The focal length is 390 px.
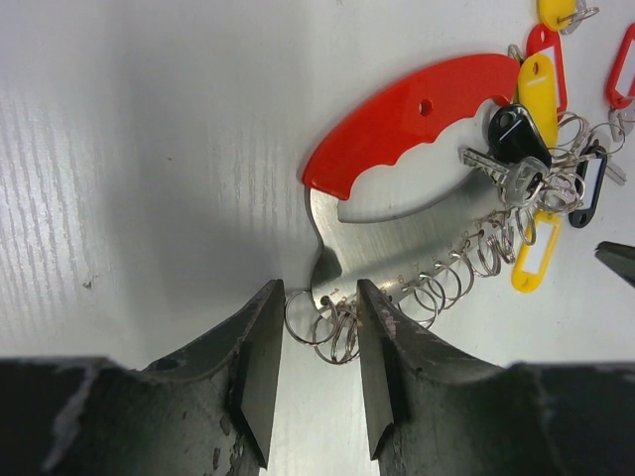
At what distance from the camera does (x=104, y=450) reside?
3.5 centimetres

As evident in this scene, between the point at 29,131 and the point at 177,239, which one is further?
the point at 177,239

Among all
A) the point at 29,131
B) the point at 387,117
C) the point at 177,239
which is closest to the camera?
the point at 29,131

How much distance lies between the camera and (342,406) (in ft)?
0.59

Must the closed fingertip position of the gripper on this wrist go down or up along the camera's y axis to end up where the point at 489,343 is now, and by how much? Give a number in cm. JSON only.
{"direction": "down", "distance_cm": 4.1}

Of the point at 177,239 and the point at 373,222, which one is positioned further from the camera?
the point at 373,222

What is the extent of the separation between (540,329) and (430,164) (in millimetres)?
143

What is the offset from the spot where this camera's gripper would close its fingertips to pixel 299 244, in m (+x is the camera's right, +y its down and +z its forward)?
(-0.007, -0.016, 0.003)

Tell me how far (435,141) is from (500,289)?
0.315 feet

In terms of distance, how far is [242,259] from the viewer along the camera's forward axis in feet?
0.47

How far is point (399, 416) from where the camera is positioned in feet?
0.22

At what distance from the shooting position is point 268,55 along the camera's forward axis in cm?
13.1

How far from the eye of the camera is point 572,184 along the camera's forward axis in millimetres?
213

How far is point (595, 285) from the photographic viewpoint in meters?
0.26

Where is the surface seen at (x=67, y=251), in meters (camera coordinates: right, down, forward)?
(-0.078, 0.004, 0.117)

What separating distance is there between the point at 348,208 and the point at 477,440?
4.77 inches

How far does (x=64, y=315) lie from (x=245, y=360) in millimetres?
79

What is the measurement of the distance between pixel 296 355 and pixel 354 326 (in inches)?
1.11

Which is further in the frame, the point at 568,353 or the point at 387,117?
the point at 568,353

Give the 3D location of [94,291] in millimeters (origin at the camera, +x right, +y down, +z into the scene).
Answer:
(-73, 17, 123)

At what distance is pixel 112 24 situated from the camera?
0.11m

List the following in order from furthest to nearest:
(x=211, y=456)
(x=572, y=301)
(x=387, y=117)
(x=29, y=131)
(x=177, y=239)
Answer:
(x=572, y=301) → (x=387, y=117) → (x=177, y=239) → (x=29, y=131) → (x=211, y=456)

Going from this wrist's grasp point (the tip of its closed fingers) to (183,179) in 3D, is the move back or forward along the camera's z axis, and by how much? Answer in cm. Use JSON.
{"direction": "back", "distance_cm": 2.2}

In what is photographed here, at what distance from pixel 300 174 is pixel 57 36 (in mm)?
82

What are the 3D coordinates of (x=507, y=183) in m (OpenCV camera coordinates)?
(0.089, -0.026, 0.187)

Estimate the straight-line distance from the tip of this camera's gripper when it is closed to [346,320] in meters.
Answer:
0.03

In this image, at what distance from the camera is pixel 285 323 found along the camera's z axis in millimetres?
157
